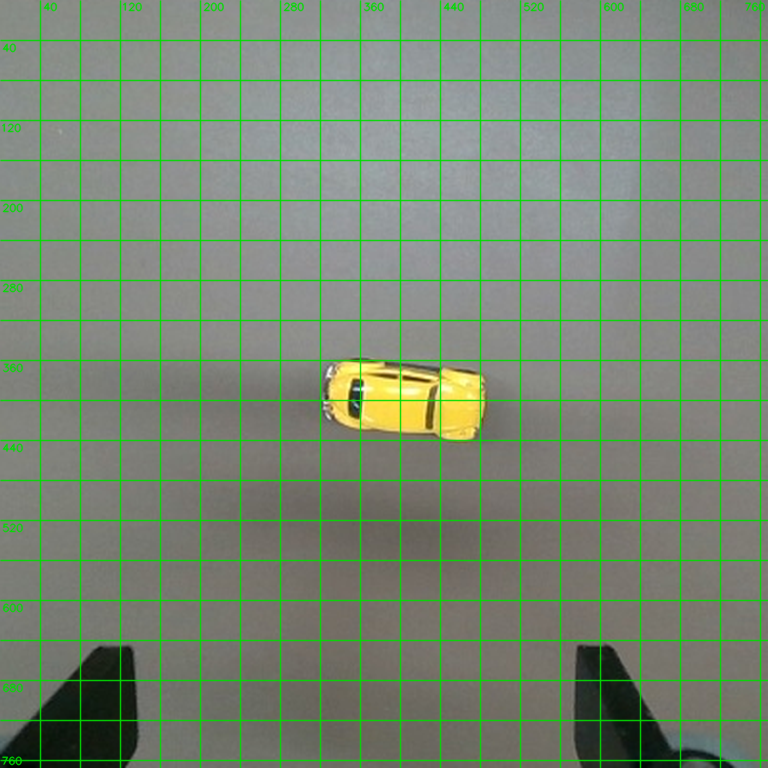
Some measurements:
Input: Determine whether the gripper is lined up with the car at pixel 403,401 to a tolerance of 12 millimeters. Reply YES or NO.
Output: NO.
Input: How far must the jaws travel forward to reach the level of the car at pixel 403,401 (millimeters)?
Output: 323 millimeters along the approach axis.
